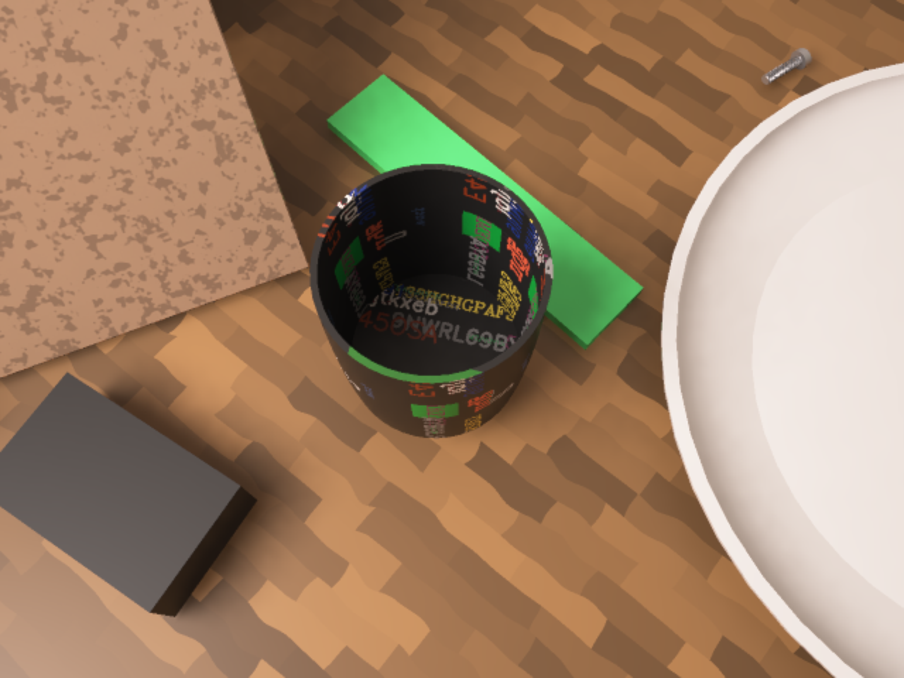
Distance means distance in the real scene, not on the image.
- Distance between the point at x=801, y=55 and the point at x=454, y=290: 165 millimetres
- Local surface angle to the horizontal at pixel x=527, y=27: 0°
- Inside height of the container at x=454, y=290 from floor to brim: 62 millimetres
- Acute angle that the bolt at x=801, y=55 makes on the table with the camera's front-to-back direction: 56°
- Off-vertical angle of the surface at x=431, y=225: 2°
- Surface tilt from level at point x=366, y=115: 0°
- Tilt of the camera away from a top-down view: 21°
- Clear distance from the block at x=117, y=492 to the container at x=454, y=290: 43 millimetres
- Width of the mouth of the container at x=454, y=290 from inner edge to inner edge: 61 millimetres
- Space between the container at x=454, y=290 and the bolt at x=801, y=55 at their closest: 136 millimetres
